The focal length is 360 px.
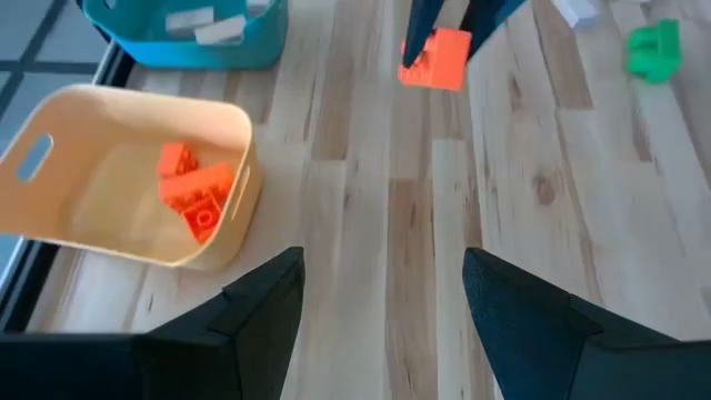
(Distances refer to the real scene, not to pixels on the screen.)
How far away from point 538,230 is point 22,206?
463 mm

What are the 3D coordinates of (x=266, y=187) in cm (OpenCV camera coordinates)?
(-9.4, -1.7, 36.6)

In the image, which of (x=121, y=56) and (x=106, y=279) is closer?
(x=106, y=279)

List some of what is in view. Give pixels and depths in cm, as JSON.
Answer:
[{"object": "orange bin", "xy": [132, 177], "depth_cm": 37.2}]

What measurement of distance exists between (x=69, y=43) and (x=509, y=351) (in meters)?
2.222

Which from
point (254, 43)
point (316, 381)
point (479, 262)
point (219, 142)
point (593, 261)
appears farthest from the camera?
point (254, 43)

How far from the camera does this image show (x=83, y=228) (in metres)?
0.350

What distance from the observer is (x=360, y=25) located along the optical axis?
1.493 feet

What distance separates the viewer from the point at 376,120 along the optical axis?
39.5cm

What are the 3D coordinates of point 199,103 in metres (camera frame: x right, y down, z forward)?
(-0.140, -0.088, 0.314)

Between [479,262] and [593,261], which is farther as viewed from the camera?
[593,261]

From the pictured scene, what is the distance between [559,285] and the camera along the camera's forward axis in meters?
0.315

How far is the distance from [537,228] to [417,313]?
0.461 feet

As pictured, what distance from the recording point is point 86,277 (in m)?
0.334

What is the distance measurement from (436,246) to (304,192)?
13.8cm

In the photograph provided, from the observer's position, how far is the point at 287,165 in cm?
37.6

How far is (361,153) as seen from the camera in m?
0.378

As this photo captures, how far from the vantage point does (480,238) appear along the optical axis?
33.6 cm
